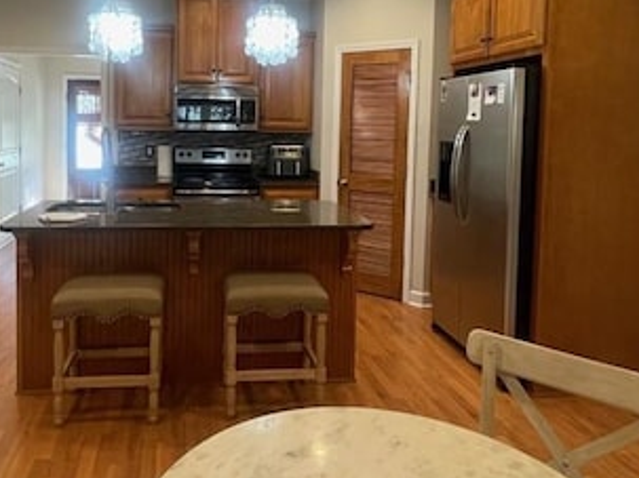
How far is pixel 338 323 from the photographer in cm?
325

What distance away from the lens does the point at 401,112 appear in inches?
171

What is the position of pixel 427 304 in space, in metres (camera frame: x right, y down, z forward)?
(0.77, 0.45, 4.59)

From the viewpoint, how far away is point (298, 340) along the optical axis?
327 cm

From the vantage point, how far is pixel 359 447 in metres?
1.30

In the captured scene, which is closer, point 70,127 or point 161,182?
point 161,182

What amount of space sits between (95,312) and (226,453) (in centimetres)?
155

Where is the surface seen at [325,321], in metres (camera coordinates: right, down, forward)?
(0.01, 0.39, 3.06)

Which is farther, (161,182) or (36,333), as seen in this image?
(161,182)

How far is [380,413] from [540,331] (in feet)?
6.42

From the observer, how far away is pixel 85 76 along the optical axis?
7.68 m

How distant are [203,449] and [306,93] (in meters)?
4.16

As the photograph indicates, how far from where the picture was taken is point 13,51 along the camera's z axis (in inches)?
183

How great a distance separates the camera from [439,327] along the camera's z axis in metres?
4.01

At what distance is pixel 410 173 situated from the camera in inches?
174

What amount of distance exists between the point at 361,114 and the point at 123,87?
210cm

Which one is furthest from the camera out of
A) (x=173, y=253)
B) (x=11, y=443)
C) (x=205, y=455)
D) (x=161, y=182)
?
(x=161, y=182)

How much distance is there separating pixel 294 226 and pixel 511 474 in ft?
5.66

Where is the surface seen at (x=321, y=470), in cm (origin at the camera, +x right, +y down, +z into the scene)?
(-1, 44, 121)

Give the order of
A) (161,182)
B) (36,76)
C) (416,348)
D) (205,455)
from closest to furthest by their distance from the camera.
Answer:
(205,455), (416,348), (161,182), (36,76)

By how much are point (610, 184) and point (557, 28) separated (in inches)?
32.6

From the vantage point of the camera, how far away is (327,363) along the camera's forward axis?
129 inches
